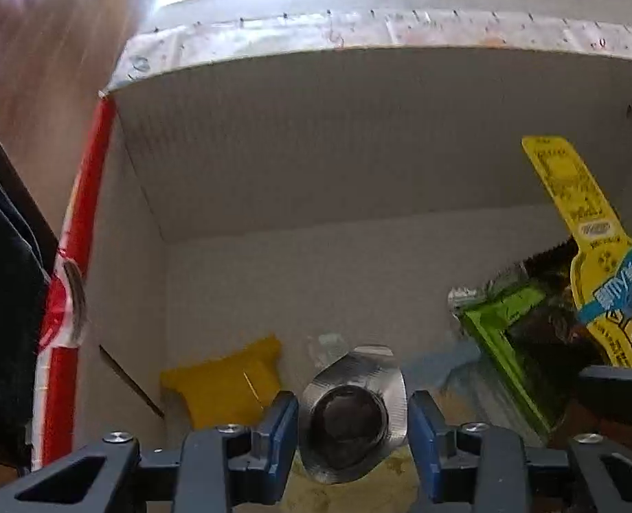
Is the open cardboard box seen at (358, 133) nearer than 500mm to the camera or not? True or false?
True.
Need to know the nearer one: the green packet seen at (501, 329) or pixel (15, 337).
The green packet seen at (501, 329).
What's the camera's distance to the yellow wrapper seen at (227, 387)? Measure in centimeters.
Estimated at 21.2cm.
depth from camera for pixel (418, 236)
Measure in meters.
Its depth is about 0.276m.
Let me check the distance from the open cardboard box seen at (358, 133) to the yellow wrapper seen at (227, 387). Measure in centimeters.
12.8cm
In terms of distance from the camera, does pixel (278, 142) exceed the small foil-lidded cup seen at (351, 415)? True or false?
True.
